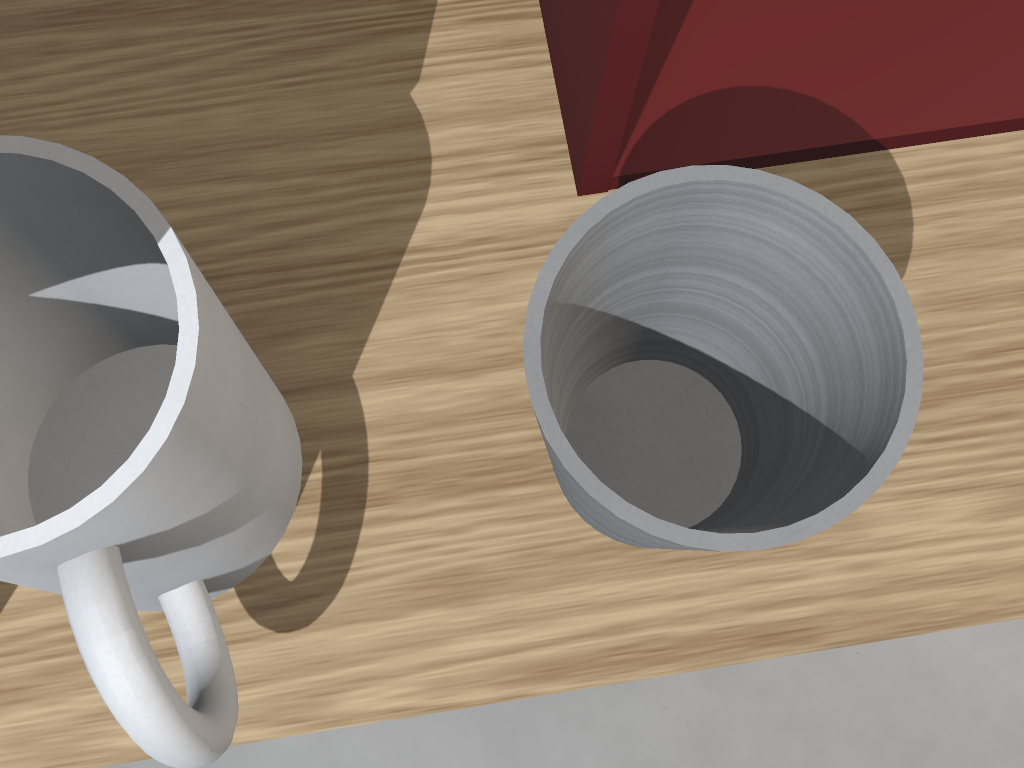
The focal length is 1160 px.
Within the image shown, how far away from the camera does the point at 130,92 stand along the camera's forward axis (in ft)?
1.00

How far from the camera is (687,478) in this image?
0.921ft

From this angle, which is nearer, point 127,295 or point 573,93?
point 127,295

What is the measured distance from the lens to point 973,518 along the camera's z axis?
0.28m

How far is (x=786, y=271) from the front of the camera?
231mm

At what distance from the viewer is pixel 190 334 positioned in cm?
17.6

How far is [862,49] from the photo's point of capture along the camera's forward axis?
1.009 ft

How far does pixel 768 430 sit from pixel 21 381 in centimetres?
17.0

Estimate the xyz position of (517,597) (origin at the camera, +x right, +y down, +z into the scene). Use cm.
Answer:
(0.1, 5.1, 27.6)

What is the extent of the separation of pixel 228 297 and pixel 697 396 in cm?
12.0

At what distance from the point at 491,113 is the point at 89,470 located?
0.14 meters

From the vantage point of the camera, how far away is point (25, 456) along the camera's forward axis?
0.900 ft

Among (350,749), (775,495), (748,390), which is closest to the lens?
(775,495)

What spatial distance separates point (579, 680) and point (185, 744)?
107 millimetres

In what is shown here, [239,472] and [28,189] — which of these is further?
[239,472]

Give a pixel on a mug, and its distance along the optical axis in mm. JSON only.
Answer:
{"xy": [95, 413], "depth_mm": 280}

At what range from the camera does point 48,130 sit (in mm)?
303

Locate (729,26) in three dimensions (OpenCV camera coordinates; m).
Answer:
(0.058, -0.095, 0.308)
